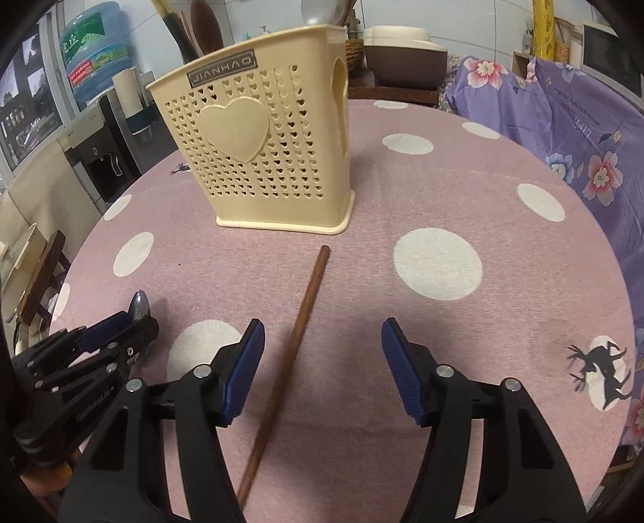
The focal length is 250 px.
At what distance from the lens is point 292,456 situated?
10.3cm

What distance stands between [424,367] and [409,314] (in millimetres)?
74

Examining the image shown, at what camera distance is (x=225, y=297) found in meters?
0.178

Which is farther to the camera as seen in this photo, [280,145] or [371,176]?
[371,176]

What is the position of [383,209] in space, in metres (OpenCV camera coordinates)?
(0.055, -0.045, 0.215)

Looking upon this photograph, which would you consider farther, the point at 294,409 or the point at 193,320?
the point at 193,320

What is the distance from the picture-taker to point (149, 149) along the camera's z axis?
0.673 metres

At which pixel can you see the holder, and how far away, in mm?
[262, 152], 156 mm

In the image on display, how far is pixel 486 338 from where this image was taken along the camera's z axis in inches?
5.08

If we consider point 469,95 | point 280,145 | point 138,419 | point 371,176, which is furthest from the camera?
point 469,95

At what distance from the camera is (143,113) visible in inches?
20.58

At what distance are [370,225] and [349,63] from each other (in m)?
0.685

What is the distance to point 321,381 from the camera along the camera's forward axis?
0.131 m

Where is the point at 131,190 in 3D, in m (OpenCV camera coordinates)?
(-0.369, -0.132, 0.358)

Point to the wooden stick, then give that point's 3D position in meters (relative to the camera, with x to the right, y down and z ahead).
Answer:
(290, 350), at (-0.020, 0.055, 0.144)

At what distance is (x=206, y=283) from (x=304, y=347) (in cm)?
10.1

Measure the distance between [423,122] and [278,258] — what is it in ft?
1.122

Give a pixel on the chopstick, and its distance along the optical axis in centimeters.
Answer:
(297, 326), 15.2 centimeters

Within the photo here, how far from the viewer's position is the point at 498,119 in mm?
457

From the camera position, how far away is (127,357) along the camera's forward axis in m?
0.112
